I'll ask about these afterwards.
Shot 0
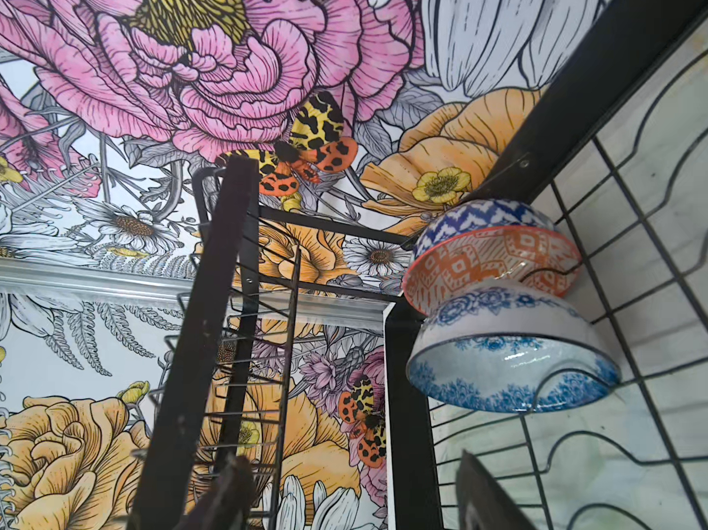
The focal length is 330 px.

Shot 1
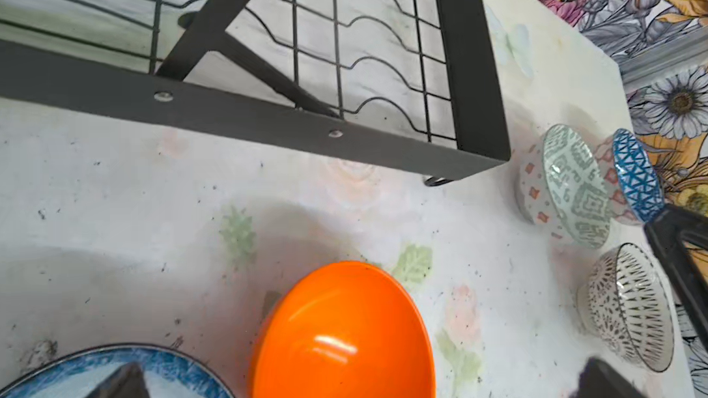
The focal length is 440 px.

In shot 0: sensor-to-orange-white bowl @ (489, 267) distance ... 20.0cm.
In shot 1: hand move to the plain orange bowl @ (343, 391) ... Left 1.4cm; down 15.5cm; forward 10.8cm.
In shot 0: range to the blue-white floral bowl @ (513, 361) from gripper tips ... 21.0cm.
